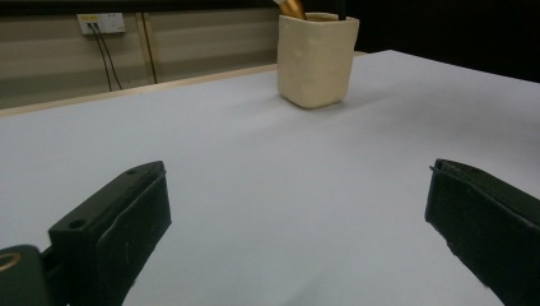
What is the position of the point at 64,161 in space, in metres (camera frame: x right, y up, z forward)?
(-0.196, -0.007, 0.260)

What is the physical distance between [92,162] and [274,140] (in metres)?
0.180

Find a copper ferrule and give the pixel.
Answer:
(293, 7)

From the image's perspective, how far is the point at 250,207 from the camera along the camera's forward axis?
0.219 metres

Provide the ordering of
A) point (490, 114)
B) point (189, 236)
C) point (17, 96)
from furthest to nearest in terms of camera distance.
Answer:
point (17, 96) > point (490, 114) > point (189, 236)

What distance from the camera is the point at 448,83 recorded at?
0.483 metres

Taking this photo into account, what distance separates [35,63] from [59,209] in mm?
1254

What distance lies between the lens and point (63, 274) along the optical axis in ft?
0.184

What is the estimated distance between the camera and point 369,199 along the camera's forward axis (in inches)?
9.07

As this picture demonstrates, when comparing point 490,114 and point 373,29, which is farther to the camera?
point 373,29

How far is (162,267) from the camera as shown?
173 millimetres

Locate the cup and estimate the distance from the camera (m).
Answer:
(316, 58), 0.328 m

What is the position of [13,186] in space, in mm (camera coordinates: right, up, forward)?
(-215, -28, 229)

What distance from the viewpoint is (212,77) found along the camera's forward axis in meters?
0.544

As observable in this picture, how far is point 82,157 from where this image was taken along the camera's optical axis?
26.6 cm

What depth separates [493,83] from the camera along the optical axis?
1.606ft

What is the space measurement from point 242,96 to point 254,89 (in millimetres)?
31

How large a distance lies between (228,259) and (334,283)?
2.67 inches

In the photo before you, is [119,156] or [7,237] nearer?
[7,237]
